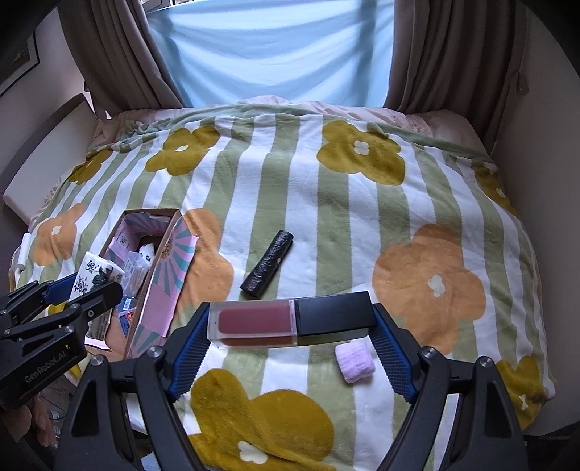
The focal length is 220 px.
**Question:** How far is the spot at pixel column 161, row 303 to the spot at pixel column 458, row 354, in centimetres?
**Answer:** 57.0 centimetres

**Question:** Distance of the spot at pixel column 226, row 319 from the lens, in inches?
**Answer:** 4.0 inches

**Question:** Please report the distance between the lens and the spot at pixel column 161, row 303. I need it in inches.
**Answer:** 13.8 inches

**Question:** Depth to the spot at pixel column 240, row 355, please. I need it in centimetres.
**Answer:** 35.2 centimetres

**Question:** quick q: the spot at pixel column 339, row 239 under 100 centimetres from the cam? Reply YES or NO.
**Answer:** YES

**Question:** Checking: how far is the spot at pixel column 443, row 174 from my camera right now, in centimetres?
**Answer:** 46.5 centimetres

